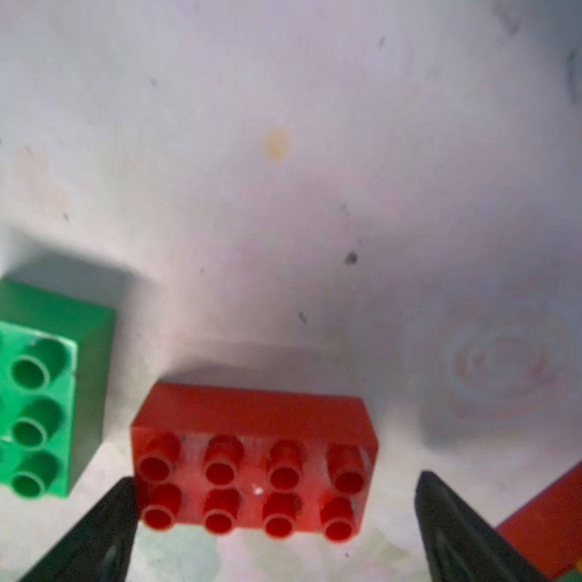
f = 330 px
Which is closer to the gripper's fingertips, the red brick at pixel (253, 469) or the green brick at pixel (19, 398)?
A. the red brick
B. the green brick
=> A
